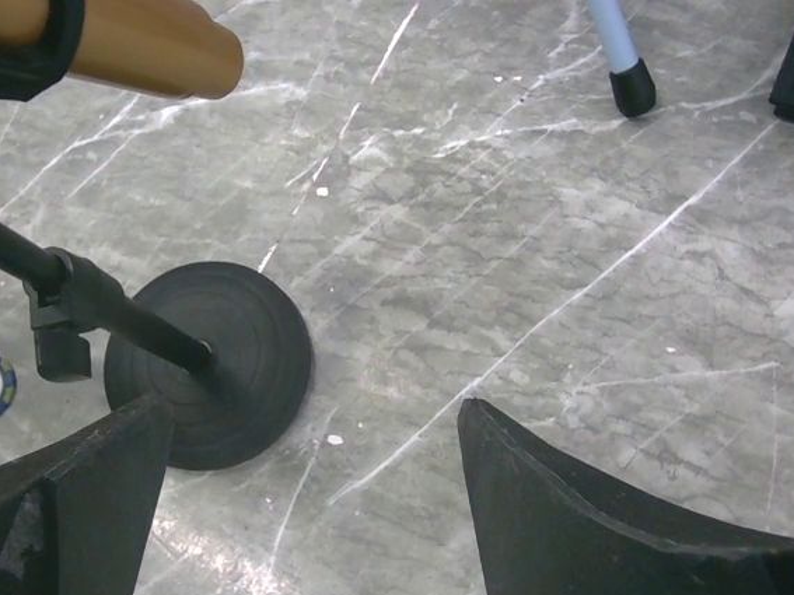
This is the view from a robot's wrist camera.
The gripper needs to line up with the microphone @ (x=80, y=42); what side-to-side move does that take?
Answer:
Left by 5.4 centimeters.
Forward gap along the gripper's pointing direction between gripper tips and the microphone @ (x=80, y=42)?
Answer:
Around 6.1 centimeters.
